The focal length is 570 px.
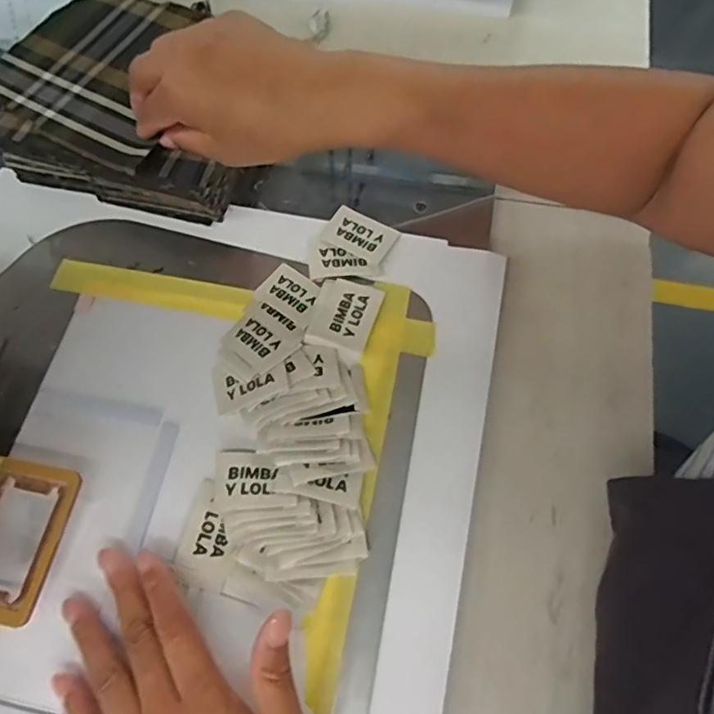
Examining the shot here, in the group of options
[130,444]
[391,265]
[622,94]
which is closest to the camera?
[622,94]

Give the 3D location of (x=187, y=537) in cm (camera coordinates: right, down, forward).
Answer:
(-9.6, 10.1, 32.1)

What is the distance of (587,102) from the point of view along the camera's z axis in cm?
31.6

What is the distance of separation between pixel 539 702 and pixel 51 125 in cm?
47.2

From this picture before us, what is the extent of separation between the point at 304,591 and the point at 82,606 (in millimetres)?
120

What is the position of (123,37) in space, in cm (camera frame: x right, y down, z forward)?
(-17.9, -24.5, 42.6)

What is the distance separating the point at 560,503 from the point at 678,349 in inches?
10.48

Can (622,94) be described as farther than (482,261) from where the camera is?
No

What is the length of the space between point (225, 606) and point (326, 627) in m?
0.055

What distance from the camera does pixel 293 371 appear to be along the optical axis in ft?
1.142

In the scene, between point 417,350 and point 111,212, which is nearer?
point 417,350

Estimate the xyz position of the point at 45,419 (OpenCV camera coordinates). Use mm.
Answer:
(-196, 39, 354)

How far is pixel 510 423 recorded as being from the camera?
36.3 centimetres

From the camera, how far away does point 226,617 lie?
304 mm

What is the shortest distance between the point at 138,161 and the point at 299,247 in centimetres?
12.0

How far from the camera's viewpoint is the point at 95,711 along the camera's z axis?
10.88 inches

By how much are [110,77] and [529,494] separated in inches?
16.08

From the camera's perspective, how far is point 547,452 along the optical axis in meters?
0.355

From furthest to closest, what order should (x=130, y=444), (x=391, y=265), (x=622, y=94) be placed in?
(x=391, y=265), (x=130, y=444), (x=622, y=94)

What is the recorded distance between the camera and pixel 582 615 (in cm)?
31.9

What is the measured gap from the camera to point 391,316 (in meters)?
0.372

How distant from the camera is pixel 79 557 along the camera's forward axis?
32.0 cm
